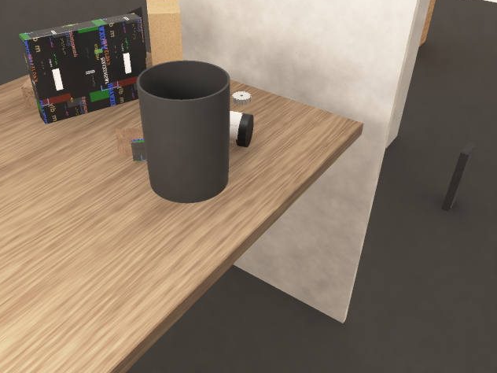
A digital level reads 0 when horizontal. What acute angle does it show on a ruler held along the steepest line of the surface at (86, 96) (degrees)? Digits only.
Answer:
90
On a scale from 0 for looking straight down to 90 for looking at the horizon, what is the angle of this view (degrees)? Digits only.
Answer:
53
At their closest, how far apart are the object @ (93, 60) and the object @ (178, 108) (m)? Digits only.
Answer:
0.25
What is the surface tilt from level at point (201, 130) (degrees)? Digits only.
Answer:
90
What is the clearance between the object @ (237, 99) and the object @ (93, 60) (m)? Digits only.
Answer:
0.18
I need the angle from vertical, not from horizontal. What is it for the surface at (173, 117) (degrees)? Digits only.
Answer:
0
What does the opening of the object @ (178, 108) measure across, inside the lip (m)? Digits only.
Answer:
0.13
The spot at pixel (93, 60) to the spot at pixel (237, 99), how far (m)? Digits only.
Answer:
0.31
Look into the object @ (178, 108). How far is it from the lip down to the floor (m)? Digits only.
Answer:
0.18
